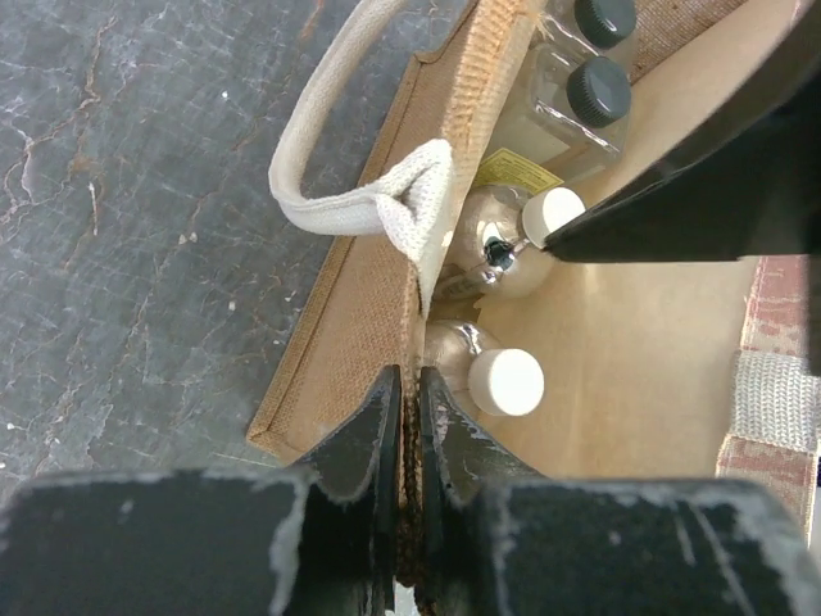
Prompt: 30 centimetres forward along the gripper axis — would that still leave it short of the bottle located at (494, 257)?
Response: no

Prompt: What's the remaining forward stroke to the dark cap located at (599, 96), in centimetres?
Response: Roughly 17.1 centimetres.

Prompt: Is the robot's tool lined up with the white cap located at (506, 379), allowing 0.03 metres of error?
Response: no

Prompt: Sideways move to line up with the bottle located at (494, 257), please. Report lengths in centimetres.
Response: Something like 4.7 centimetres right.

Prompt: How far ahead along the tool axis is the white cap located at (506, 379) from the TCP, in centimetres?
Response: About 3.8 centimetres along the axis.

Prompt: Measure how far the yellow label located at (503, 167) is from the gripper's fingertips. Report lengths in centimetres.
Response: 20.7 centimetres, roughly.

